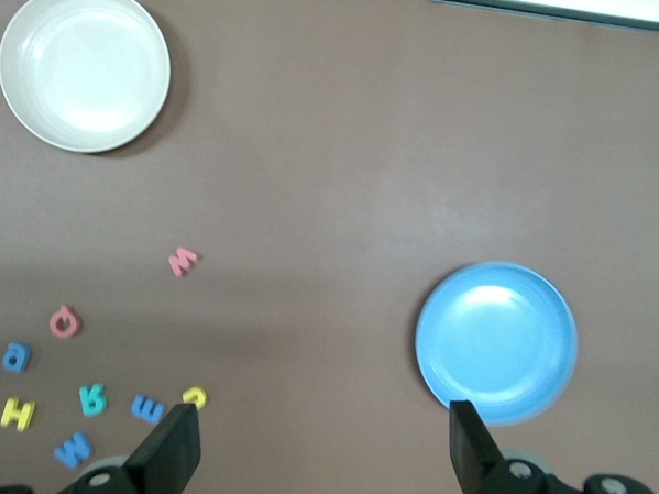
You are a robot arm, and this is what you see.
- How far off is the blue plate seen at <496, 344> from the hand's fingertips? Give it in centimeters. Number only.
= 42.7
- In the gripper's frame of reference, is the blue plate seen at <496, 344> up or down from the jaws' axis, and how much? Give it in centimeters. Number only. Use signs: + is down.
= 10.1
